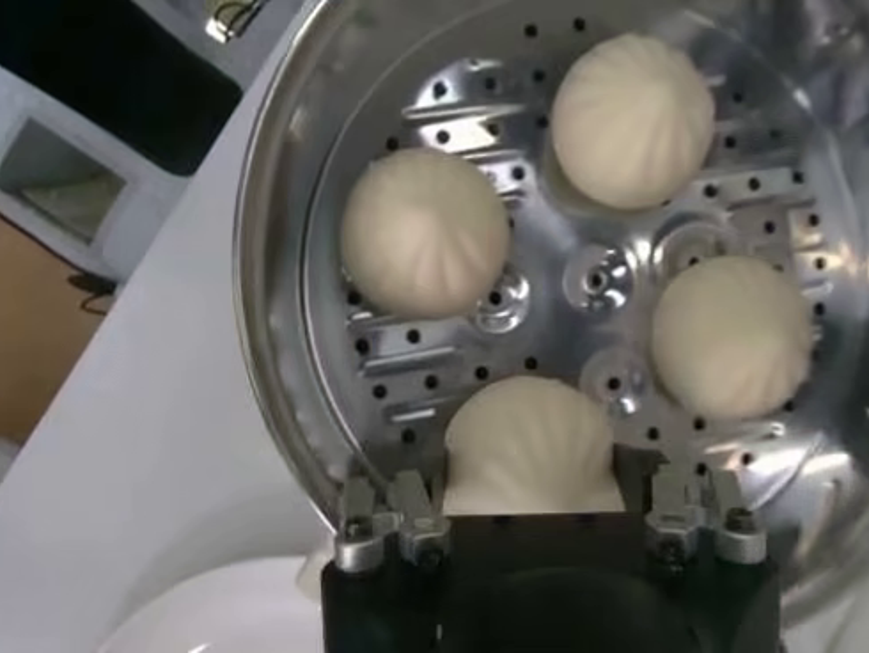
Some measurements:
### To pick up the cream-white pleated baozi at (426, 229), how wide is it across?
approx. 0.068 m

